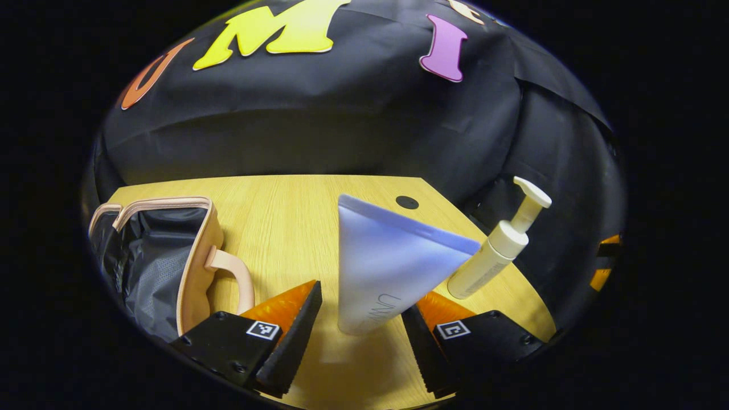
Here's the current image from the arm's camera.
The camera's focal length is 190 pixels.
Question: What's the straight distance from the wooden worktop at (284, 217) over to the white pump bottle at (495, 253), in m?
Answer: Roughly 0.286 meters.

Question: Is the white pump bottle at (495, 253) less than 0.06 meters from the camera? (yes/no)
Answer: No.

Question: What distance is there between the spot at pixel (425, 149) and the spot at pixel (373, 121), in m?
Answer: Roughly 0.170 meters in a straight line.

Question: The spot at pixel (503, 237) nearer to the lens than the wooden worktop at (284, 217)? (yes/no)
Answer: Yes.

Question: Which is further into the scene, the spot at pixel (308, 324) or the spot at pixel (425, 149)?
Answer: The spot at pixel (425, 149) is more distant.

